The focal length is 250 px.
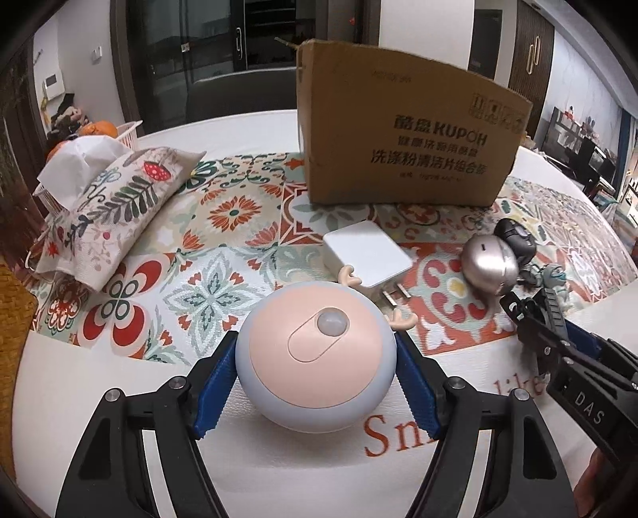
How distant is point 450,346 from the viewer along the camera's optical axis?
137 mm

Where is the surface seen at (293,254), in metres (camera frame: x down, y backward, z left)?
(-0.013, -0.187, 0.018)

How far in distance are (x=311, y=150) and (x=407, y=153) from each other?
82mm

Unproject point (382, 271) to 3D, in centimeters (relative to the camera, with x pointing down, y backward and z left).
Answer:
(0.0, -14.9, -4.1)

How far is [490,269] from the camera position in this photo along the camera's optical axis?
147 mm

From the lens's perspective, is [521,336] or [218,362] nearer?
[218,362]

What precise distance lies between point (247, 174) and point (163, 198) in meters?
0.105

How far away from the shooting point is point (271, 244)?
7.63 inches

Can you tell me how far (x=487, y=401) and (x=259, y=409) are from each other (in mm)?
84

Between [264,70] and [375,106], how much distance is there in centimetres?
57.0

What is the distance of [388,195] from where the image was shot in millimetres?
219

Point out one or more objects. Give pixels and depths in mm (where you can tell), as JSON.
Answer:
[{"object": "white charger", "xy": [367, 255], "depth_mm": 157}, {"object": "round pink-and-grey night light", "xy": [315, 355], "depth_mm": 82}, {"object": "round white table", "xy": [63, 392]}]

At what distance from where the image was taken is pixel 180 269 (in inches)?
6.90

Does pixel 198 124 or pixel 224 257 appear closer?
pixel 224 257

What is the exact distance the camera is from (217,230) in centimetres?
20.6

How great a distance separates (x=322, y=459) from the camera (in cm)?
9.8

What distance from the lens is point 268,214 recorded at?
0.216m

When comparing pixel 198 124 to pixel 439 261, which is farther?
pixel 198 124
